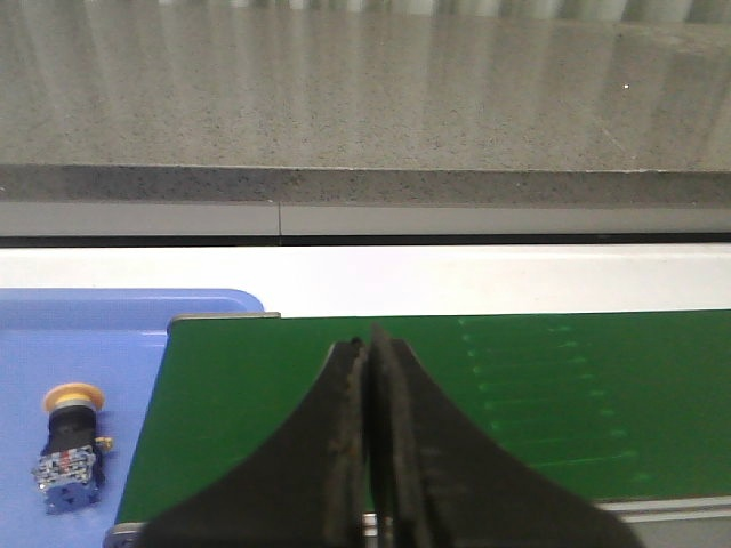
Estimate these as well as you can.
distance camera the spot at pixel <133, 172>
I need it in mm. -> About 531 millimetres.
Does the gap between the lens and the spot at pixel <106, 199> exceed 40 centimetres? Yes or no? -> Yes
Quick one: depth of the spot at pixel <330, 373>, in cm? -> Estimated at 9.5 centimetres.
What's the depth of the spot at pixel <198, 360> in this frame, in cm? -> That's 37.4 centimetres.
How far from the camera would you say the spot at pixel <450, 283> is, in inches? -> Its depth is about 22.0 inches.
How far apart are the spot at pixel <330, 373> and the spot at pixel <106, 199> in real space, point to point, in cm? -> approx 52.0 centimetres
